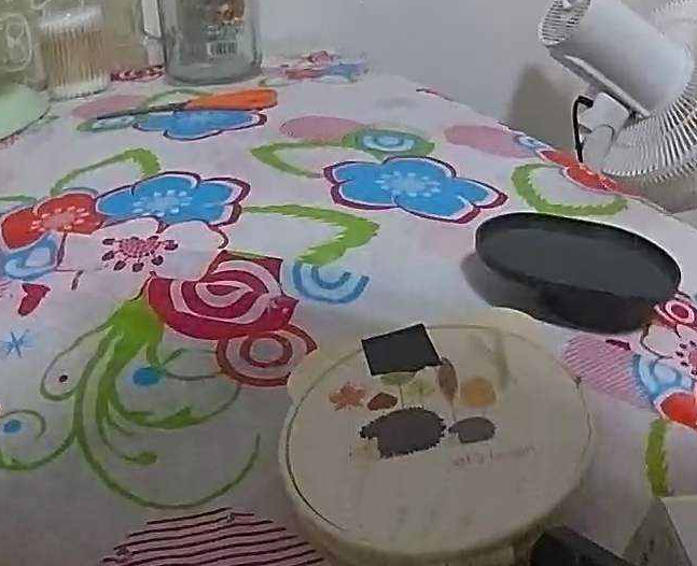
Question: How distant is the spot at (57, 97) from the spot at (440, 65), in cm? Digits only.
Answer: 43.9

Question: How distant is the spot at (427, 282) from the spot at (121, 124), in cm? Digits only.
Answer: 28.6

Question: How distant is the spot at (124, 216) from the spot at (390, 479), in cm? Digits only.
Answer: 20.0

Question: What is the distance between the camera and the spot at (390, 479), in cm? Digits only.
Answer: 13.6

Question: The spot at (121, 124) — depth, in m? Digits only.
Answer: 0.429

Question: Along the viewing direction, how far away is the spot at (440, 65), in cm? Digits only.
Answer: 76.8

